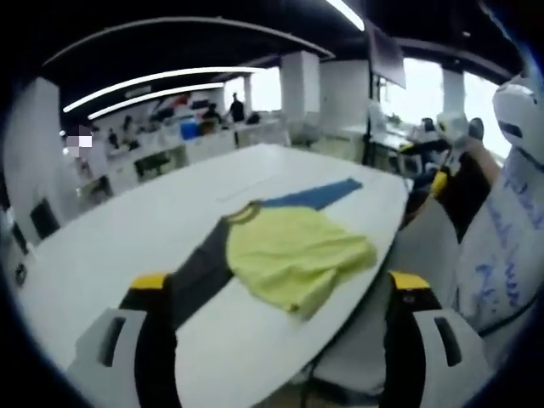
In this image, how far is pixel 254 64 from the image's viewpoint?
4510 mm

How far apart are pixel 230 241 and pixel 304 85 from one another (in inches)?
177.77

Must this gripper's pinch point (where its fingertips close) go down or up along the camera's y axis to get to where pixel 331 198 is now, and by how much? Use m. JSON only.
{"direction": "up", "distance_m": 0.055}

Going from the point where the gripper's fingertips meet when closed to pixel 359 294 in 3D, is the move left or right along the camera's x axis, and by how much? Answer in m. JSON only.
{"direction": "right", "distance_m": 0.167}

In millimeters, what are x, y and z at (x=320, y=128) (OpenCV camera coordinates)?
(891, -1480, 3498)

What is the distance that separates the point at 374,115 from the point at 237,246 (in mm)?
1072

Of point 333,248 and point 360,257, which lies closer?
point 360,257

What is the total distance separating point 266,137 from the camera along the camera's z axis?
258.8 cm

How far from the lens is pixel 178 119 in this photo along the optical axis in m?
4.951

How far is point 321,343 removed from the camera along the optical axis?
227 millimetres

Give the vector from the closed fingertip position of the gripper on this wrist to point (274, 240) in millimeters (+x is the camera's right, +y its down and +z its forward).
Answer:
(-8, 54, 339)

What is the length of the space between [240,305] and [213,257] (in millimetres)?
158

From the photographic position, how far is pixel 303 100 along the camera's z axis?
4.008 m

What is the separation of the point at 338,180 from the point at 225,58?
516.3 centimetres

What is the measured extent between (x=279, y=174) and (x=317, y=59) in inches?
189.56

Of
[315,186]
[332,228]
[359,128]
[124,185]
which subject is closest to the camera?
[332,228]

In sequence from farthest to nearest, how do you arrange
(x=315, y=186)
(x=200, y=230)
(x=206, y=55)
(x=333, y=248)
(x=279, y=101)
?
1. (x=279, y=101)
2. (x=206, y=55)
3. (x=315, y=186)
4. (x=200, y=230)
5. (x=333, y=248)

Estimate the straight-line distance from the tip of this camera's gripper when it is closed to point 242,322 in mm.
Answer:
237

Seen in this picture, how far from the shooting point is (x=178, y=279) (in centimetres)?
35.1

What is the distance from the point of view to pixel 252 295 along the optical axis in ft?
1.071

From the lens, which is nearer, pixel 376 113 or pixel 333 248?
pixel 333 248

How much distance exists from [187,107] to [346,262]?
692.1 cm

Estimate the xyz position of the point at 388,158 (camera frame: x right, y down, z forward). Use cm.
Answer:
(173.6, -65.2, 242.8)

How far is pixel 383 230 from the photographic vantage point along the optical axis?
1.531 ft

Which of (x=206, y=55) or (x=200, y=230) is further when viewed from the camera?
(x=206, y=55)

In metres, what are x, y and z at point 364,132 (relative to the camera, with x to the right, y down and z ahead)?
(1.168, -0.917, 2.136)

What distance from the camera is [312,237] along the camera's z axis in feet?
1.479
